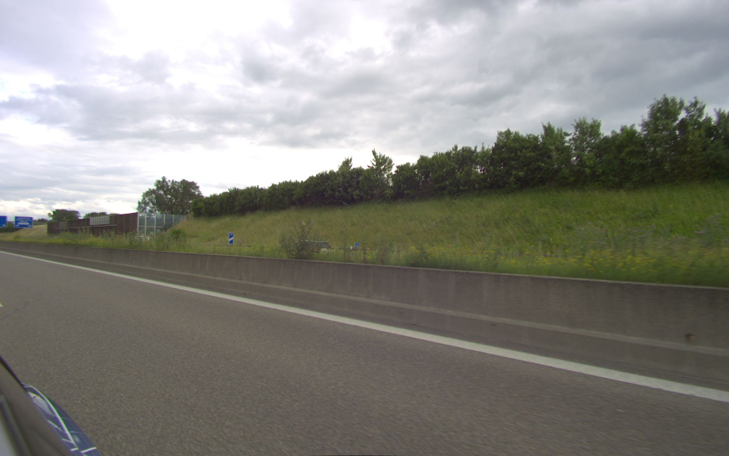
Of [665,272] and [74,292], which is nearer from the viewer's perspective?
[665,272]

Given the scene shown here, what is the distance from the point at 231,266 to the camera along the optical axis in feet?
32.6

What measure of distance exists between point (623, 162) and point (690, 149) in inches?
197

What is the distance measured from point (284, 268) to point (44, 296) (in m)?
5.99

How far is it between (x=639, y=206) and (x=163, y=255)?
33048 millimetres

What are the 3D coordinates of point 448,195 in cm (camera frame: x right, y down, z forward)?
(1062, -365, 4488)

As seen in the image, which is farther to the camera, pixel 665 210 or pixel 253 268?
pixel 665 210

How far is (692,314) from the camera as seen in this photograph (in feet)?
13.0

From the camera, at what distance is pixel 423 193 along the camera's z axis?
157 ft

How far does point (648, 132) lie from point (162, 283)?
3824cm

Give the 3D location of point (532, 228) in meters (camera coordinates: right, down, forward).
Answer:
(14.72, 0.16, 32.05)

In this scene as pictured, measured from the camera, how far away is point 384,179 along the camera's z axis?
52012mm

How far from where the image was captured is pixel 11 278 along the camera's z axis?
43.7ft

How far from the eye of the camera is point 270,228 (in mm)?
57526

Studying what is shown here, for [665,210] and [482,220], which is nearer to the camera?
[665,210]

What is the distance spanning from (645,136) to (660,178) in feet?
13.2

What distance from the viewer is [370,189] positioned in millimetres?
53672

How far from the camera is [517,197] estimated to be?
38671 millimetres

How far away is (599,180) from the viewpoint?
34874 mm

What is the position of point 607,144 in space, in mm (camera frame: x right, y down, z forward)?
(22873, -7364, 34901)

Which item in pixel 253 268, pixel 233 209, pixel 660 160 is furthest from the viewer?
pixel 233 209

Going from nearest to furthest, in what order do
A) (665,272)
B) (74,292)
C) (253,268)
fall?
(665,272) → (253,268) → (74,292)

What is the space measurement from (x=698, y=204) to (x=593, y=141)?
10.8 metres
